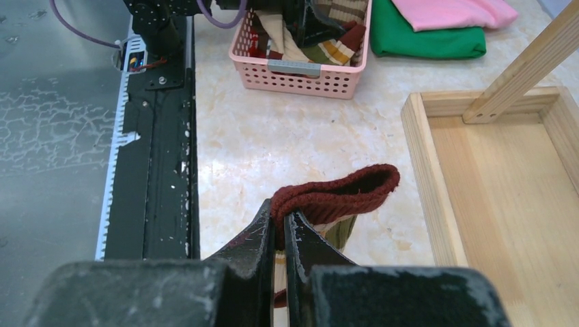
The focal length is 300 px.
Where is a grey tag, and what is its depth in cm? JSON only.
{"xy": [293, 67], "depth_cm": 43.5}
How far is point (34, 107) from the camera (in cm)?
51.9
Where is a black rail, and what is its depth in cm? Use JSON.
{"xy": [160, 171], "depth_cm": 46.0}
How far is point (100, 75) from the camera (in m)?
0.55
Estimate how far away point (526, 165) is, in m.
0.44
